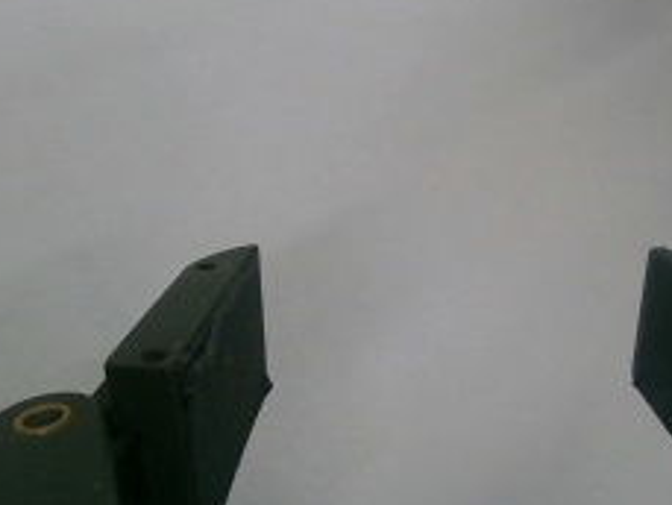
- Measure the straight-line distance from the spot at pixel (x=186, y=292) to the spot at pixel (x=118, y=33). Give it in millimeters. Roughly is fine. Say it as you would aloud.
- One hundred twenty-seven millimetres.
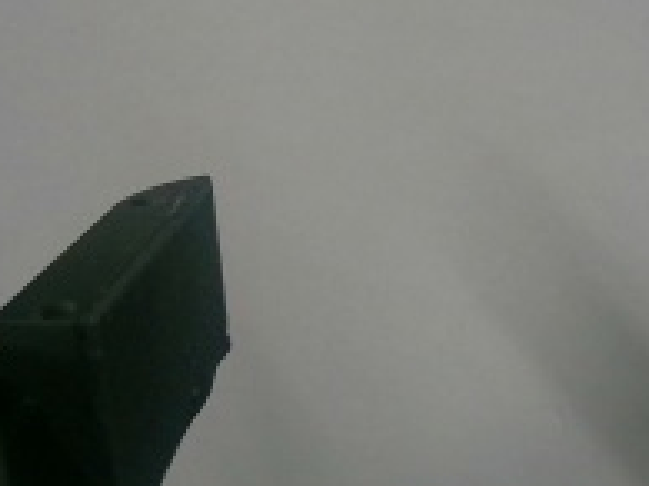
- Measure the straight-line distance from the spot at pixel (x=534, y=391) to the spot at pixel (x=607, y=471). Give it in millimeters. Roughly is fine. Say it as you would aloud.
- Twenty-one millimetres.
